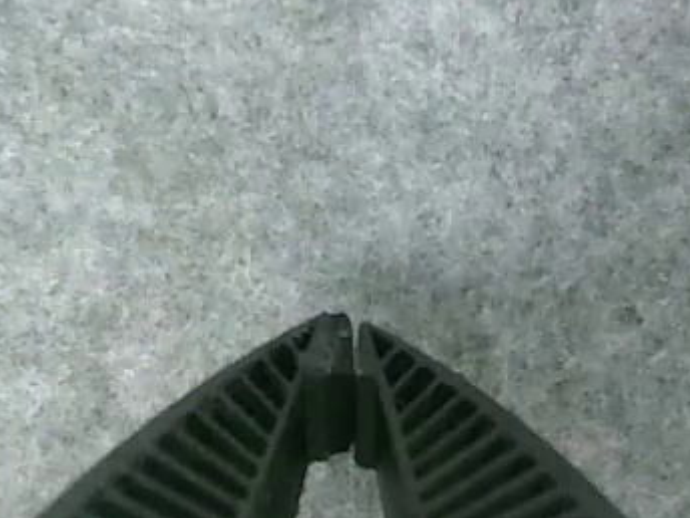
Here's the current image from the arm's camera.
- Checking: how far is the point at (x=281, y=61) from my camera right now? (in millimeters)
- 141 mm.
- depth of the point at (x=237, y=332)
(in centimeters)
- 14.0 cm.
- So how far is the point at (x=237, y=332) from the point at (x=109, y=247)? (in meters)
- 0.023 m.
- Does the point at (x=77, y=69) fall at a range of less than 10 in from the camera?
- Yes.
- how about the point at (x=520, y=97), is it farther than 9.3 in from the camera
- No.
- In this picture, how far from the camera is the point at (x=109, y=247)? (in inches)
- 5.6 in.
